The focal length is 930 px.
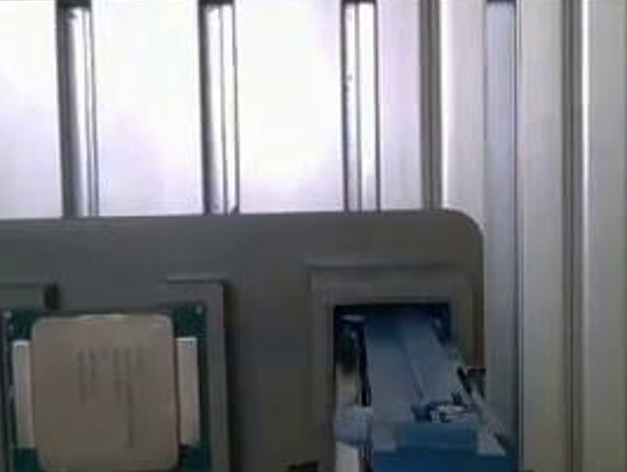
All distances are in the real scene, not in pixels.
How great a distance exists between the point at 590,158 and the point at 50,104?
151 millimetres

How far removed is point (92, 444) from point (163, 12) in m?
0.118

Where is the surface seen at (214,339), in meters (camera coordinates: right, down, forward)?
(-0.026, 0.027, 0.244)

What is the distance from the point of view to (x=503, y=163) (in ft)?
0.853

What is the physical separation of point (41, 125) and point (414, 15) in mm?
108

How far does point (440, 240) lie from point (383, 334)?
0.048 metres

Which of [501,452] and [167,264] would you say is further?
[167,264]

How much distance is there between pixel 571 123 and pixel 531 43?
25 mm

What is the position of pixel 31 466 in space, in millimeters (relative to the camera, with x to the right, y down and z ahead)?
(-74, 61, 247)

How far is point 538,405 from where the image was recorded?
26.3 centimetres

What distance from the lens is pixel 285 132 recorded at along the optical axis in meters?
0.259

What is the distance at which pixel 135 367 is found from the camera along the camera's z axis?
24.1 cm

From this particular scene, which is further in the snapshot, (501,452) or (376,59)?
(376,59)

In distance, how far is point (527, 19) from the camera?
0.846 ft

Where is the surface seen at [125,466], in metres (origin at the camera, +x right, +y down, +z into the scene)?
(-0.049, 0.060, 0.243)

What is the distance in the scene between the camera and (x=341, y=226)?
10.02 inches

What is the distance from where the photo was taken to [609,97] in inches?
10.20

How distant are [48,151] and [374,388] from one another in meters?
0.130

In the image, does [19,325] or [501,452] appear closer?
[501,452]

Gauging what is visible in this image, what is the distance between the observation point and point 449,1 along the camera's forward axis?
258 millimetres

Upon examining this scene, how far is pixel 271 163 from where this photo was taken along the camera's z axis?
25.9cm
